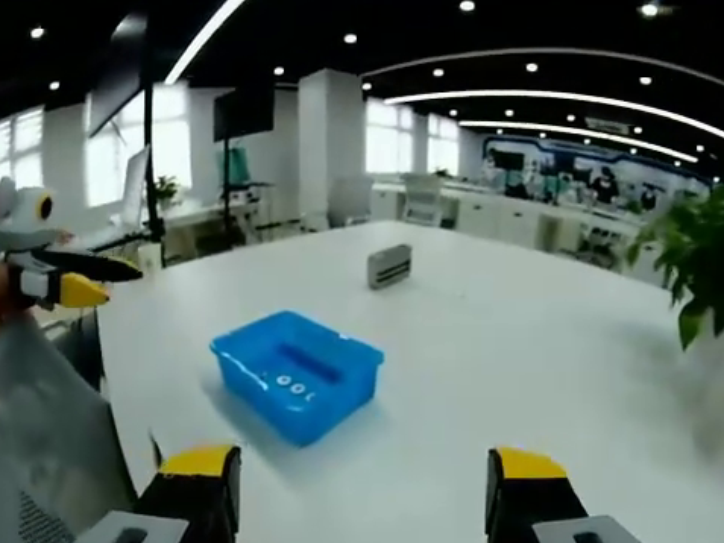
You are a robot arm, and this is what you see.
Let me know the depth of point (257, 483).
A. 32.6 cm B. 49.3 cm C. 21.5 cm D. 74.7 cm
C.
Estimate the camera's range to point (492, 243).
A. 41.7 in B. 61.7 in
A.
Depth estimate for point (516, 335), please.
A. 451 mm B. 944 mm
A.
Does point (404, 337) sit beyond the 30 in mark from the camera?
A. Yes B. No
B.
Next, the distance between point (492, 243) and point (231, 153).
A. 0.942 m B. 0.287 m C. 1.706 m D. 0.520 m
C.
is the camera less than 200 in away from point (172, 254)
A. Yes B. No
A.
